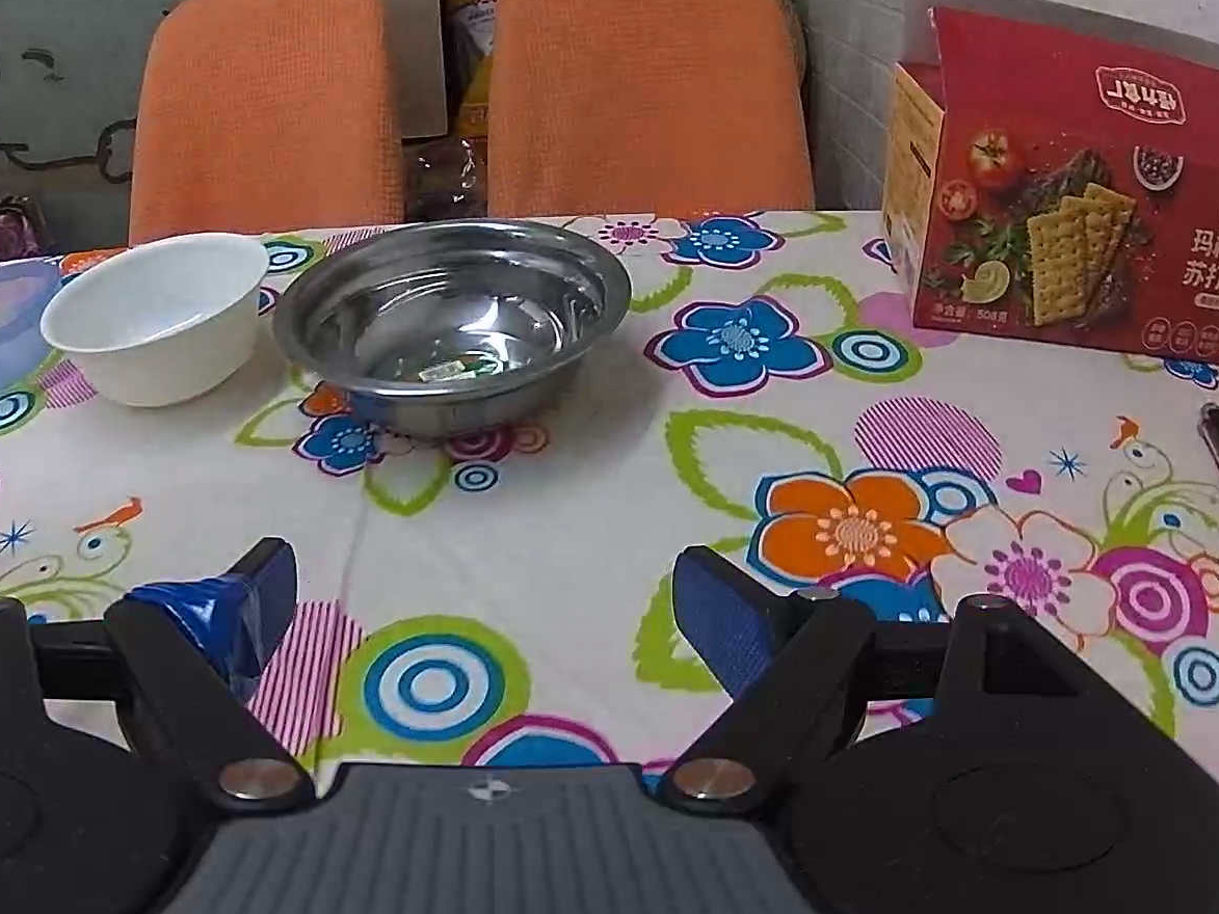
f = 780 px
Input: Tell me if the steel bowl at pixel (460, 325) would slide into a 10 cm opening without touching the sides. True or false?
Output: false
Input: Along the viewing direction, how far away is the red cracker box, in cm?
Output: 27.8
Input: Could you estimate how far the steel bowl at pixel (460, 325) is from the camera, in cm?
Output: 34.6
